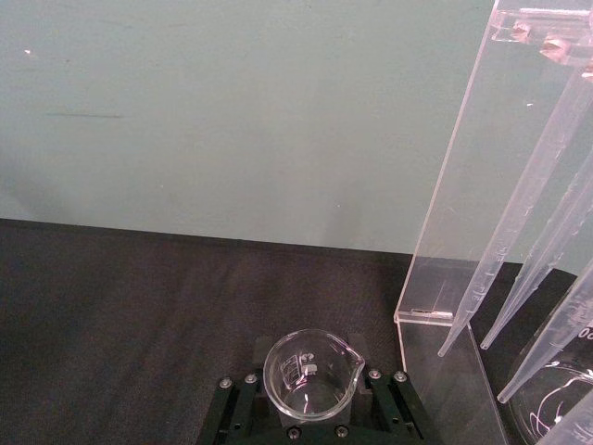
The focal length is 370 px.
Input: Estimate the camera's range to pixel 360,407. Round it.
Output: 13 centimeters
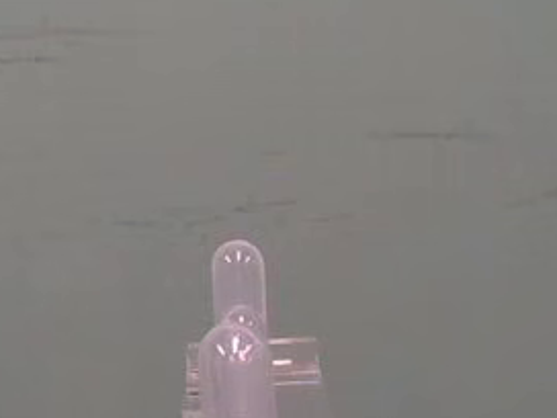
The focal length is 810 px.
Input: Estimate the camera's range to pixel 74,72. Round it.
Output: 57 centimeters
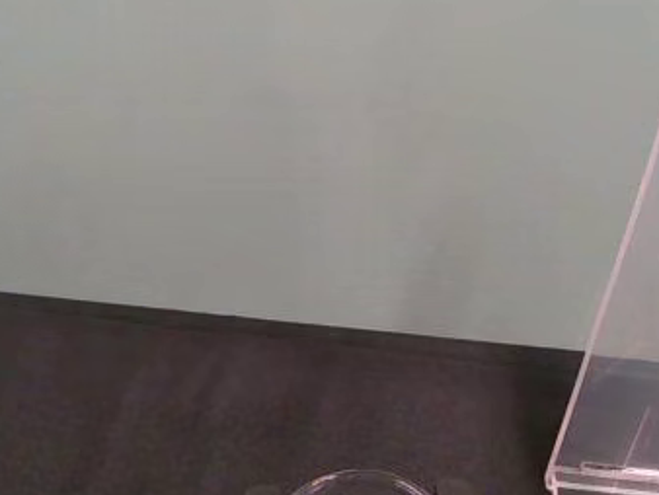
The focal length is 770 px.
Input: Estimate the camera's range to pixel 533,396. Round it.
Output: 28 centimeters
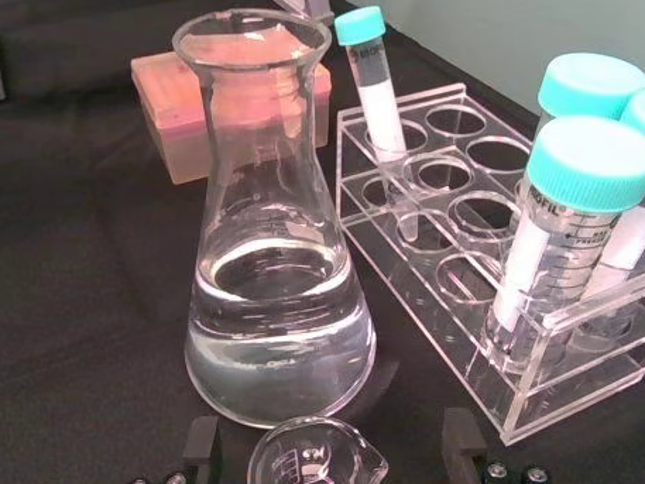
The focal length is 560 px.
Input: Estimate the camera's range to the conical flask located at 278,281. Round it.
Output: 20 centimeters
